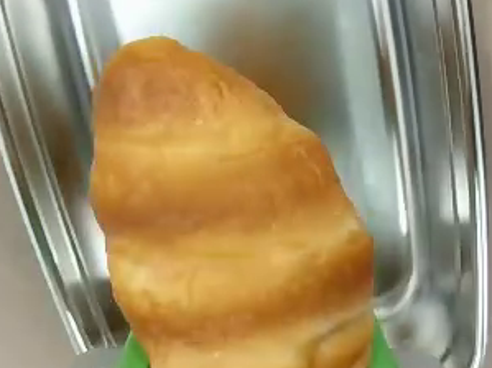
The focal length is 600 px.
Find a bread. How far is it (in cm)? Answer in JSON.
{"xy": [239, 245], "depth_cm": 9.8}
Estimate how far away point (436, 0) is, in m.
0.155
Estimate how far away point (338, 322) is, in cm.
10.4
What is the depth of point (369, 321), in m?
0.113
